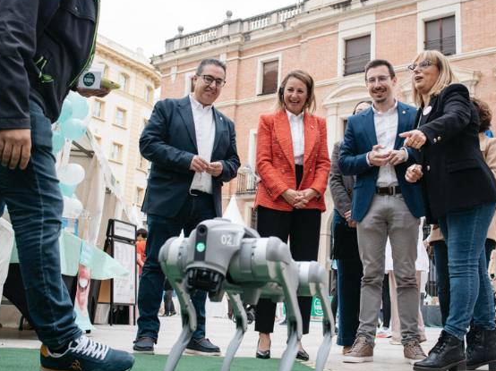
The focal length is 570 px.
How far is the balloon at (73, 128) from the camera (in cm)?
582.0
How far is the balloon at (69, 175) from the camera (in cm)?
594.9
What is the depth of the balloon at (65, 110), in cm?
537.1
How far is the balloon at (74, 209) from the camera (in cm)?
581.2
